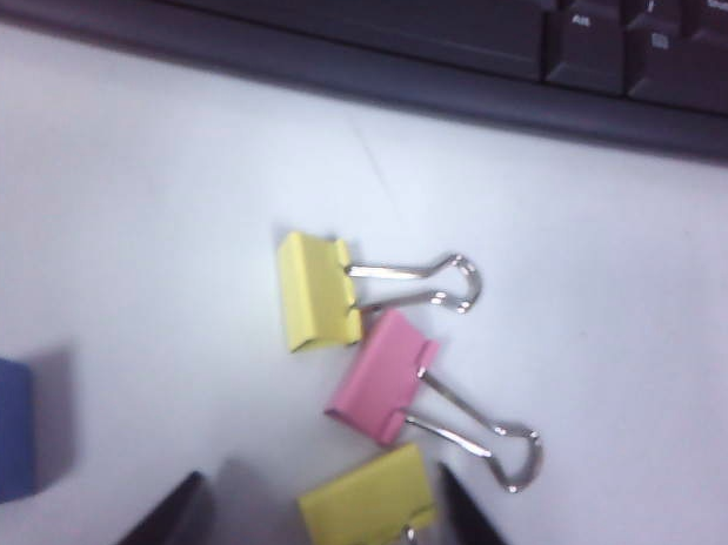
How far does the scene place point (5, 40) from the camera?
133mm

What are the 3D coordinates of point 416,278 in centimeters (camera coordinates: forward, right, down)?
(12.7, 1.3, 0.2)

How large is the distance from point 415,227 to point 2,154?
9.6 centimetres

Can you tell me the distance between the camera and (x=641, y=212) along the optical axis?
0.146 m

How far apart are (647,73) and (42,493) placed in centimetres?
16.5

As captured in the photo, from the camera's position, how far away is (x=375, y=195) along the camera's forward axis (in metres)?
0.134

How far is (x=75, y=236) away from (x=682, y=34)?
160mm

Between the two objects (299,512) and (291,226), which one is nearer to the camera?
(299,512)

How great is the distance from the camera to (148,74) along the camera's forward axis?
0.136 m

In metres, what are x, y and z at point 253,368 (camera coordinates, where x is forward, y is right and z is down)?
(0.113, -0.023, 0.020)

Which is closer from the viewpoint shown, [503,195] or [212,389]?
[212,389]

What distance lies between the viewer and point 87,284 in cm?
11.4

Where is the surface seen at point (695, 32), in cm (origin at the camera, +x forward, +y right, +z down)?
(14.2, 8.9, -6.5)

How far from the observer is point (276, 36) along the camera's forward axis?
12.8cm

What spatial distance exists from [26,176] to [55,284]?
0.090 ft

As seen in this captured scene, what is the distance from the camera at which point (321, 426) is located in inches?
4.36

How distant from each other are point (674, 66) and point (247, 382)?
0.134 metres

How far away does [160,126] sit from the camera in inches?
5.15

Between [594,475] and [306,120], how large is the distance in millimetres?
109

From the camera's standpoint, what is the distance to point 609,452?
0.119 metres

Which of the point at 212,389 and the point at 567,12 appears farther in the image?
the point at 567,12
